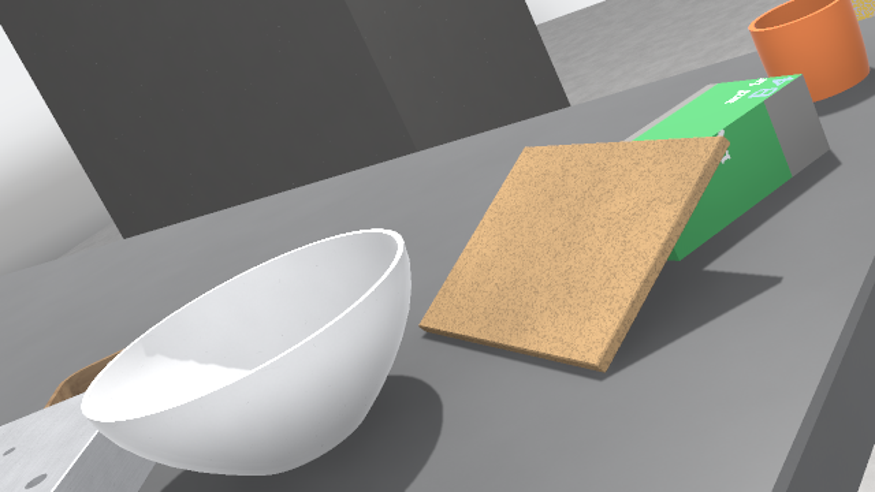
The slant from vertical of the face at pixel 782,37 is 0 degrees.
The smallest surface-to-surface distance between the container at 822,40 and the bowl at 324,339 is 18.6 cm.
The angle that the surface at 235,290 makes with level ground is 81 degrees.
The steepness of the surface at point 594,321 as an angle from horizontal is 26 degrees.
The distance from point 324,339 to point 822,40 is 25.3 cm.
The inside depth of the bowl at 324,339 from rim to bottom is 4.5 cm.
